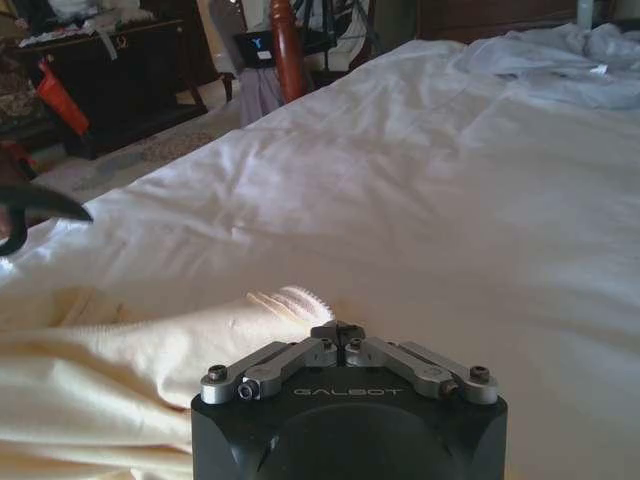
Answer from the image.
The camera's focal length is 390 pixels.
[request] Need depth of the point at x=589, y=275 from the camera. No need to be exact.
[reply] The point at x=589, y=275 sits about 0.36 m away.
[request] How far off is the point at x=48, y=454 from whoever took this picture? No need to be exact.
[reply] The point at x=48, y=454 sits about 0.24 m away.
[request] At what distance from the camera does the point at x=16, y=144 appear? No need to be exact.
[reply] The camera is 2.76 m from the point at x=16, y=144.
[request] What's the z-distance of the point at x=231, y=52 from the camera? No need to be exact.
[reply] It's 2.69 m away.
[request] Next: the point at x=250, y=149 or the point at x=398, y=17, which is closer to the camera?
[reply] The point at x=250, y=149 is closer to the camera.
